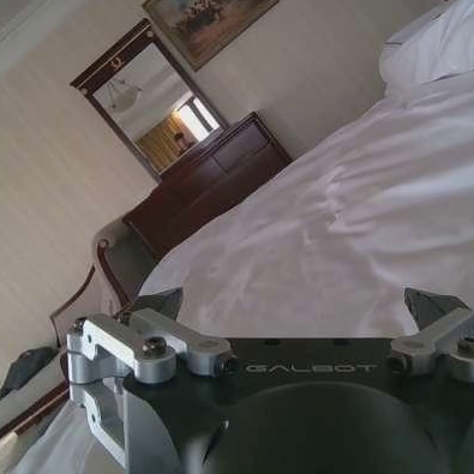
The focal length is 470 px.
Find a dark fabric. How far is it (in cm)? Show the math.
Pixel: (33, 360)
Edges: (0, 390), (46, 347)
Apparent size = sqrt((46 - 0)**2 + (390 - 347)**2) = 63 px
True size ~ 47.3 cm
Depth = focal length * true size / apparent size = 470 * 47.3 / 63 = 352.9 cm
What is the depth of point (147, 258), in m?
3.406
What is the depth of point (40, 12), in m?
3.406
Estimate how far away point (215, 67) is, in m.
3.463
